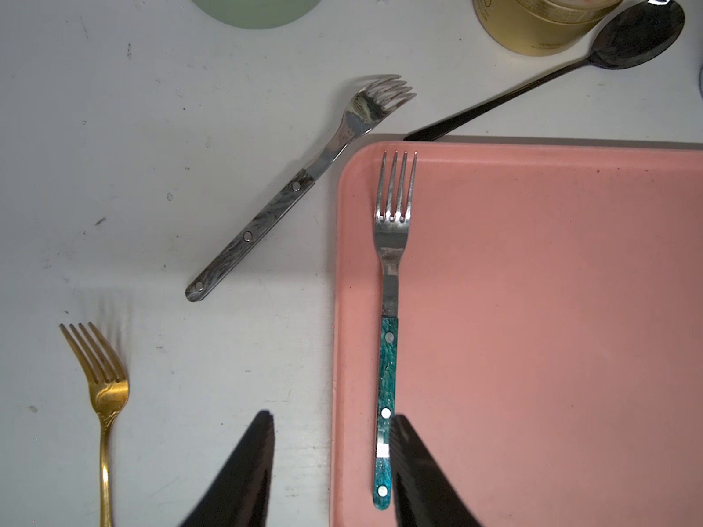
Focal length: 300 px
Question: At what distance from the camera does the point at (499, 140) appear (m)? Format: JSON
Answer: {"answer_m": 0.22}

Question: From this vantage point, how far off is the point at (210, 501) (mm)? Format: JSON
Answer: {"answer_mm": 61}

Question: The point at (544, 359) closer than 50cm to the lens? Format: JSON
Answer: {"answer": true}

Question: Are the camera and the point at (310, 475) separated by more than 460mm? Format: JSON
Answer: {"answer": false}

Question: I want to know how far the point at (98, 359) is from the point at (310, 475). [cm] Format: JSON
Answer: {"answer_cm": 16}

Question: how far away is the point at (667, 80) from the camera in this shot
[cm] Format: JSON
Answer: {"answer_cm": 24}

